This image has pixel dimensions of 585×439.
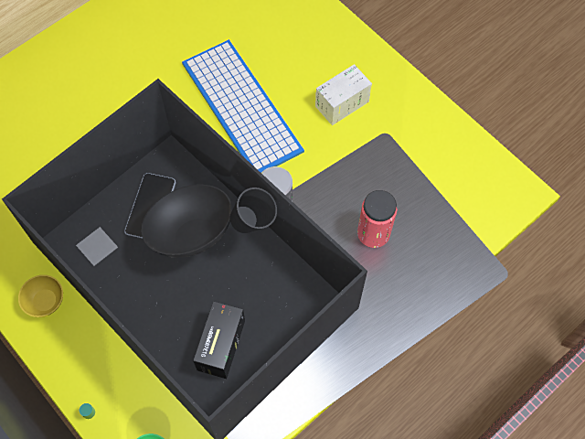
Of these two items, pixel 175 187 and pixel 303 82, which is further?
pixel 303 82

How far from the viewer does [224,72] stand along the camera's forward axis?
198.5 cm

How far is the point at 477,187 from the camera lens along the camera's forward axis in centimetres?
187.9

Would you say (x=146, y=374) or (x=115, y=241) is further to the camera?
(x=115, y=241)

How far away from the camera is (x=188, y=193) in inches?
70.14

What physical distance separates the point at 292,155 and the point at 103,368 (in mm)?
622

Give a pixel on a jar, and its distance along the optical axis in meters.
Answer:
(377, 219), 1.681 meters

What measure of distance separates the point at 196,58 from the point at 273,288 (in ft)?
2.00

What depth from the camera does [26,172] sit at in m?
1.89

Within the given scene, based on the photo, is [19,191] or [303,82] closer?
[19,191]

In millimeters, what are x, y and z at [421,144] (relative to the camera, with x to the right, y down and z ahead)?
(299, -174, 1924)

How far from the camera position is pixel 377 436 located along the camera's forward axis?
2.40 metres

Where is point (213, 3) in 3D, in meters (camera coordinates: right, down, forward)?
(-0.199, -0.543, 2.091)

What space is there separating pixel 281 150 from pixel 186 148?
21.9 centimetres

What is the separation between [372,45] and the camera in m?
2.04

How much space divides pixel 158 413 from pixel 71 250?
1.346 feet

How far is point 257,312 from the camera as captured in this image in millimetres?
1749

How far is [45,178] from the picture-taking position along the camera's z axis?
1.67 meters

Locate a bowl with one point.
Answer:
[40,295]
